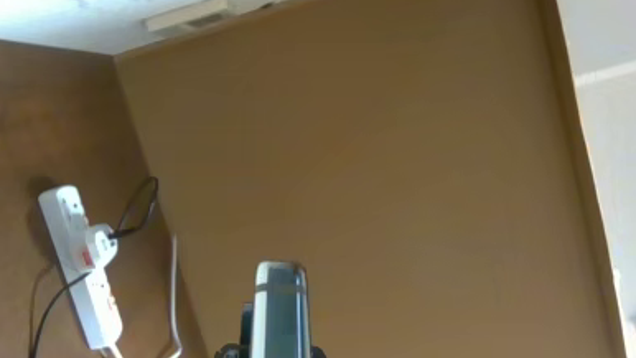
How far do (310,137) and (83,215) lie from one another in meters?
0.45

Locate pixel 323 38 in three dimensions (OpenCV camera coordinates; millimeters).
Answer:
(9, -249, 956)

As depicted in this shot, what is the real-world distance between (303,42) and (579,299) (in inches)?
27.03

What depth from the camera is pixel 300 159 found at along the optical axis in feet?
3.25

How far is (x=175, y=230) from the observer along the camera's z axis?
1030mm

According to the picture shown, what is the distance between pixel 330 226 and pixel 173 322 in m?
0.33

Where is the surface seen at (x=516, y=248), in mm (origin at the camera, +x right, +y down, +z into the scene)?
(360, 126, 998)

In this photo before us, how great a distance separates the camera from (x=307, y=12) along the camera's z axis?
0.95 meters

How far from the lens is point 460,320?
102.5cm

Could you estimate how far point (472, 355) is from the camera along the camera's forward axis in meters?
1.03

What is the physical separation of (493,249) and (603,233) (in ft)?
0.60

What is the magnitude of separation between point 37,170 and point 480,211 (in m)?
0.73

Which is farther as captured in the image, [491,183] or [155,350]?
[491,183]

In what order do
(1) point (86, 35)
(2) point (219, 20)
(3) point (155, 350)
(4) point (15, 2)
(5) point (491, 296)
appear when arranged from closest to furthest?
1. (4) point (15, 2)
2. (1) point (86, 35)
3. (3) point (155, 350)
4. (2) point (219, 20)
5. (5) point (491, 296)

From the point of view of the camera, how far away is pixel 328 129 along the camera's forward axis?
0.98 metres

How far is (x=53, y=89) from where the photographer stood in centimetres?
72.0

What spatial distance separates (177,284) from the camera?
1002mm

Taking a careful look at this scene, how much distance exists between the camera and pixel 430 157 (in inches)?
38.56

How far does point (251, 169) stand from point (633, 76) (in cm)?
222.8

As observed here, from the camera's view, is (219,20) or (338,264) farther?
(338,264)

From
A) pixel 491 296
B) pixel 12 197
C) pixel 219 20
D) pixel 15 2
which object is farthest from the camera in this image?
pixel 491 296

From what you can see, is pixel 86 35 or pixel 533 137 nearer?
pixel 86 35

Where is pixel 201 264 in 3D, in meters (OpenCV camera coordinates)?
(-0.230, 0.169, 1.039)
